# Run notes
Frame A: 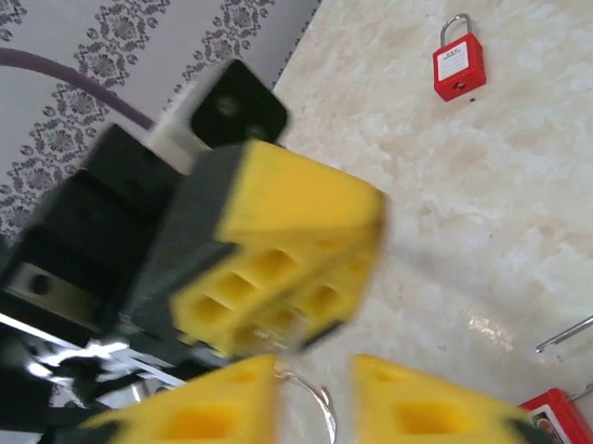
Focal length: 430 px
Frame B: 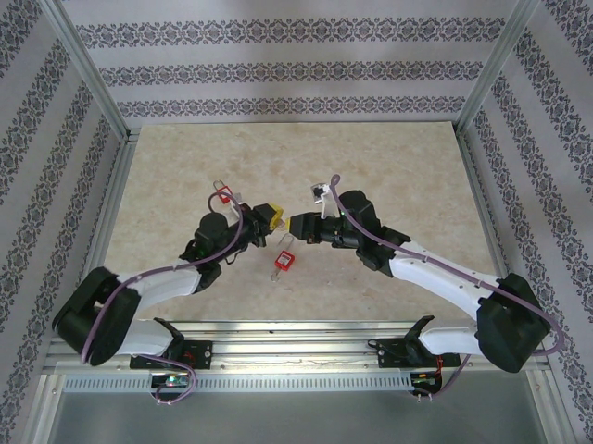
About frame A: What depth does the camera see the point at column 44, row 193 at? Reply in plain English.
Roughly 59.9 cm from the viewpoint.

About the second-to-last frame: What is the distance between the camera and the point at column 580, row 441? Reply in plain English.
Roughly 19.6 cm from the viewpoint.

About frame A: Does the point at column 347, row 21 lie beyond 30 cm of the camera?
Yes

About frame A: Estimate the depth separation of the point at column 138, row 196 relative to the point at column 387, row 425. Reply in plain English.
Just about 7.9 cm.

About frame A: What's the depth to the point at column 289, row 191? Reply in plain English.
About 10.8 cm from the camera.

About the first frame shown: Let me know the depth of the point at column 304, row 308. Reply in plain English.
Depth: 11.9 cm.

